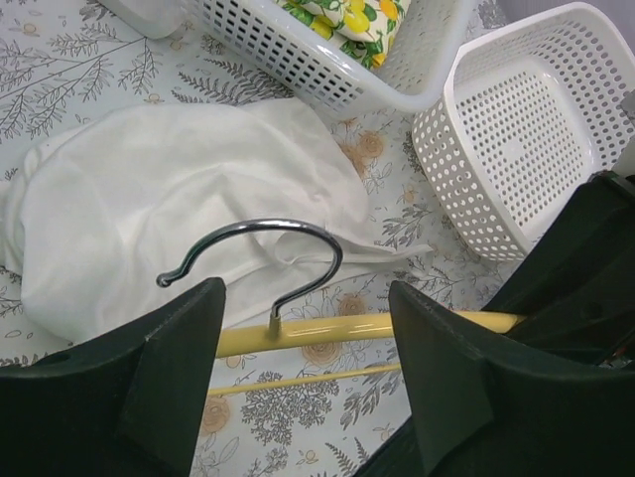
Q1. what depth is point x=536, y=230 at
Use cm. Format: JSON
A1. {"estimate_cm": 48}

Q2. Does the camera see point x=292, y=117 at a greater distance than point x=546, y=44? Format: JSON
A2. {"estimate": false}

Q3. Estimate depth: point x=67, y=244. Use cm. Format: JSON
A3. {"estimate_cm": 24}

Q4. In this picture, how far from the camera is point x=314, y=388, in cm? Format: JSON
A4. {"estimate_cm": 33}

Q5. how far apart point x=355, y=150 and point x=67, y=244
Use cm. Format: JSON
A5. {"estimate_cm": 27}

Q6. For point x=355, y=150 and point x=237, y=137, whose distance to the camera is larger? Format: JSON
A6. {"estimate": "point x=355, y=150"}

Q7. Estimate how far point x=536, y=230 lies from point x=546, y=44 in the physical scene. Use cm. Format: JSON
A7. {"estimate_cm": 25}

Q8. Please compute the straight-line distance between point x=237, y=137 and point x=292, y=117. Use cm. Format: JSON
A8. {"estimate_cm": 5}

